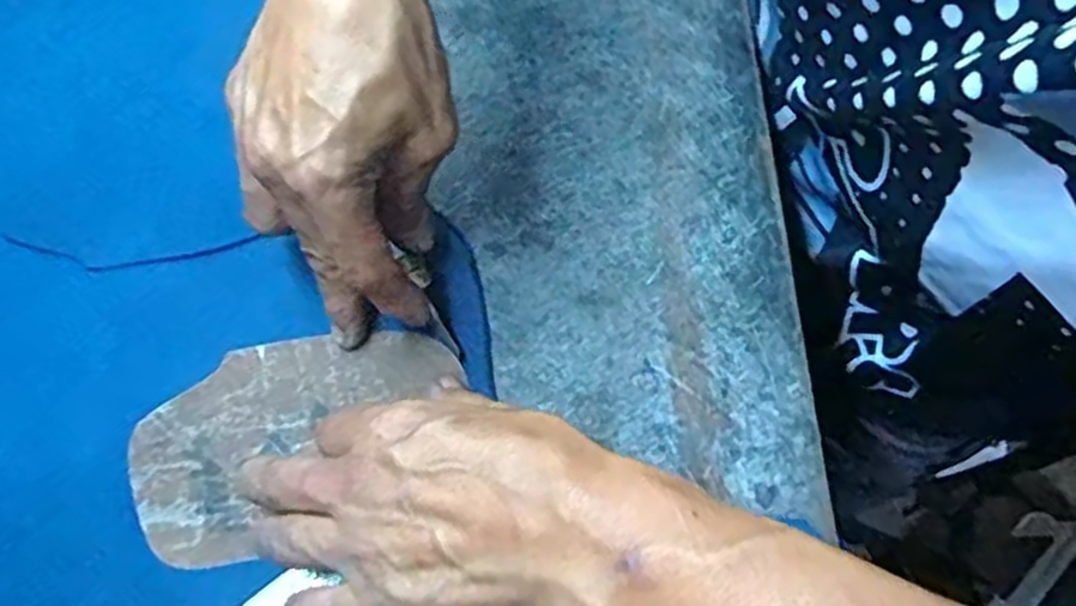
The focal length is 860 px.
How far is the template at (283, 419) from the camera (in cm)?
36.3
